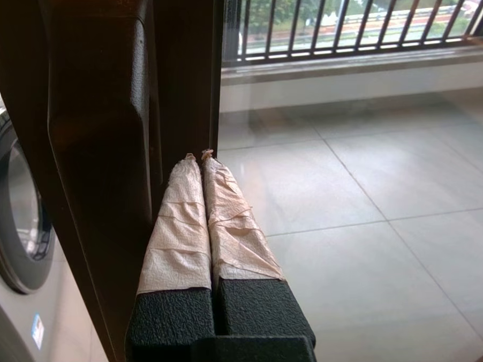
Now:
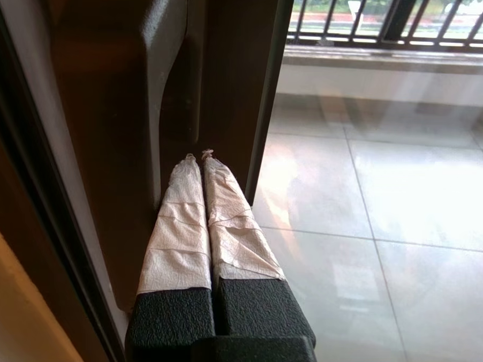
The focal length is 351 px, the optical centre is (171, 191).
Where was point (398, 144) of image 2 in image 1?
[254, 147]
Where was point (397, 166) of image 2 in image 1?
[255, 167]
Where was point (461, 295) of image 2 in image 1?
[317, 272]
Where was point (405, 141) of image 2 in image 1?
[259, 143]
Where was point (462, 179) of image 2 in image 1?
[308, 168]
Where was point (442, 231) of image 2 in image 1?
[297, 218]
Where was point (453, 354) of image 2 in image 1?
[316, 326]
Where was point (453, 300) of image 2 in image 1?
[312, 277]
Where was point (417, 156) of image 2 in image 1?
[271, 154]
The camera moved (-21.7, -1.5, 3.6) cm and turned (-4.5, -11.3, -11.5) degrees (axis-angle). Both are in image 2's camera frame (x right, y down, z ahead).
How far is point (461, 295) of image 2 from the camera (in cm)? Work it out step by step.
Match in image 1: (317, 272)
Lens distortion: small
With the camera's turn undone = (317, 272) rotated by (4.5, 11.3, 11.5) degrees = (383, 287)
Shift in x = 383 - 461 = -78 px
Pixels from centre = 383 - 171 = 212 px
Depth = (focal length × move right - pixels from centre × move ahead) / shift = (351 × (-21.7) - 212 × 3.6) / (-78) = (-7616.7 - 763.2) / (-78) = -8379.9 / (-78) = 107.4 cm
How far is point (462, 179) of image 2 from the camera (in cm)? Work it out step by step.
Match in image 1: (308, 168)
Lens distortion: small
With the camera's turn undone = (308, 168) rotated by (4.5, 11.3, 11.5) degrees = (401, 175)
Shift in x = 401 - 462 = -61 px
Pixels from centre = 401 - 171 = 230 px
Depth = (focal length × move right - pixels from centre × move ahead) / shift = (351 × (-21.7) - 230 × 3.6) / (-61) = (-7616.7 - 828) / (-61) = -8444.7 / (-61) = 138.4 cm
